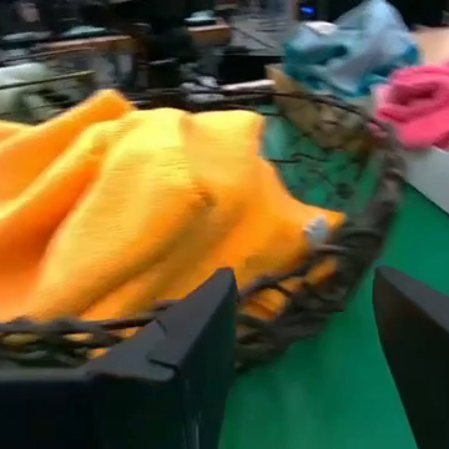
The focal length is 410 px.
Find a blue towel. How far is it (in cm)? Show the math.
Location: (342, 61)
Edge pixels: (291, 76), (408, 32)
Size in pixels = √((408 - 291)² + (76 - 32)²) = 125 px
Real size ≈ 17.4 cm
Depth = focal length · real size / size in pixels = 410 · 17.4 / 125 = 57.1 cm
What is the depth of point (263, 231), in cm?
24.8
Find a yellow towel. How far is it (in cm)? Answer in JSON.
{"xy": [92, 207], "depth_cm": 21.1}
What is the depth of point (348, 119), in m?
0.33
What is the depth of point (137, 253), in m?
0.20
